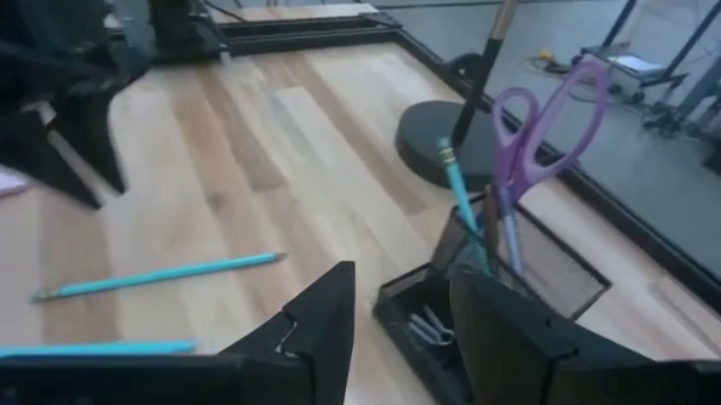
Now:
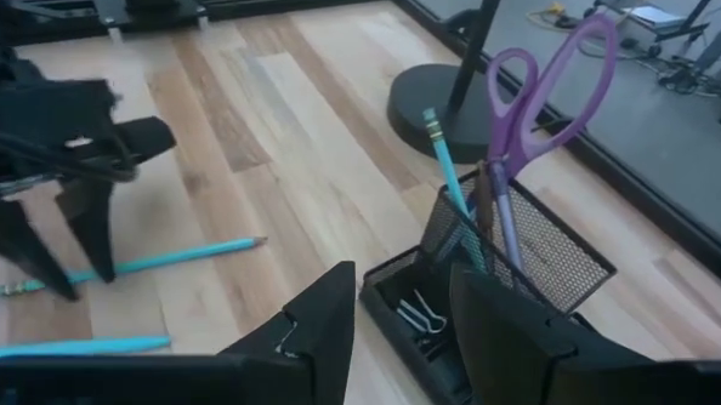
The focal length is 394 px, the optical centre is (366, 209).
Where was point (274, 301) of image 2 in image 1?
hidden
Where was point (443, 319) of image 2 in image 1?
[452, 332]
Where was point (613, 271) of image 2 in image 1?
[609, 285]
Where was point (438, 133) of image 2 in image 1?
[451, 159]
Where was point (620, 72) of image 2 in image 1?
[608, 114]
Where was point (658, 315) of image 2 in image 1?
[651, 336]
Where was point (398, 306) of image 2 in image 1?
[410, 319]
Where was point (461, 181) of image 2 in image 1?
[471, 202]
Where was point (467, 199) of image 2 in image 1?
[477, 218]
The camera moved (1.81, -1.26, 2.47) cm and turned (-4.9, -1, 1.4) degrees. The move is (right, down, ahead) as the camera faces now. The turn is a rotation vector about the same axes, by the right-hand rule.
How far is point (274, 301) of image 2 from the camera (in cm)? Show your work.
Match in image 1: hidden, so can't triangulate
Estimated depth ≈ 29.3 cm
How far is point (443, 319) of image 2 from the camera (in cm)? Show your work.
Match in image 1: (452, 332)
Lens distortion: small
With the camera's turn undone = (452, 332) rotated by (4.9, 1, -1.4) degrees = (460, 294)
Shift in y = 294 - 319 = -25 px
Pixels from centre = 294 - 209 = 85 px
Depth = (focal length * move down - pixels from centre * move ahead) / shift = (394 * (-1.26) - 85 * 2.47) / (-25) = (-496.44 - 209.95) / (-25) = -706.39 / (-25) = 28.3 cm
